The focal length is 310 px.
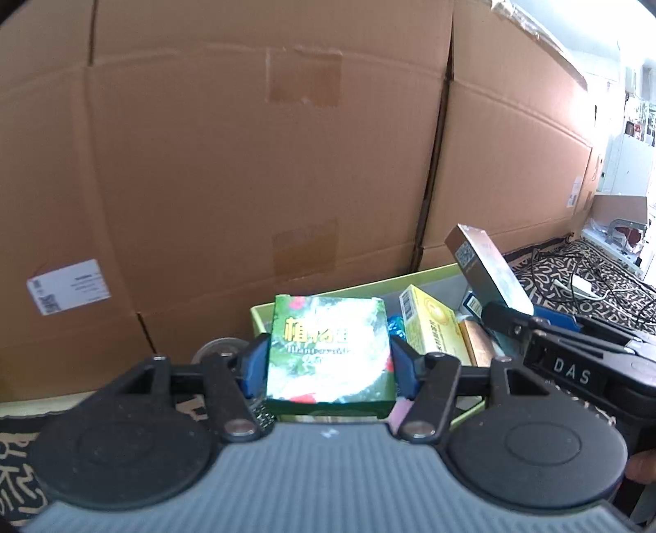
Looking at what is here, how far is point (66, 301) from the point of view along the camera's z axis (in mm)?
196

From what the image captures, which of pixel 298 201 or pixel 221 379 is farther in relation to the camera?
pixel 298 201

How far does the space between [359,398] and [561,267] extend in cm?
67.9

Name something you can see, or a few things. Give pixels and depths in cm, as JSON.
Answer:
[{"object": "white shipping label", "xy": [69, 286], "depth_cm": 19.3}, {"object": "cardboard wall", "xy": [254, 172], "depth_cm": 23.8}, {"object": "lime-green box", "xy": [259, 315], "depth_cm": 26.5}]

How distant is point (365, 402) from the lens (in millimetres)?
114

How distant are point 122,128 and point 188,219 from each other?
9.4 centimetres

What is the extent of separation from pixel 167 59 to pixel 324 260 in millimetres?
246

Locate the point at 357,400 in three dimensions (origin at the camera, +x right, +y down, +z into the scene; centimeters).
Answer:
(1.2, 5.4, 11.4)

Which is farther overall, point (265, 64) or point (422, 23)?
point (422, 23)

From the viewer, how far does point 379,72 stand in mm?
240

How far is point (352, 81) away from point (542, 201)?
0.520 metres

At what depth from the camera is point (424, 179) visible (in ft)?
1.120

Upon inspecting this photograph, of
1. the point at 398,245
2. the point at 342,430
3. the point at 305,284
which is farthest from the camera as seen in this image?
the point at 398,245

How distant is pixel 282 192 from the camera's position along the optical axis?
0.852ft

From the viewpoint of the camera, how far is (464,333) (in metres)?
0.268

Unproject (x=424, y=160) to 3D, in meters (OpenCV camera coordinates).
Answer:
(0.111, -0.122, 0.326)

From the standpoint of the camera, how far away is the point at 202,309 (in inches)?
10.93

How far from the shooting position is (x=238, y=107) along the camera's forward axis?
0.660 feet
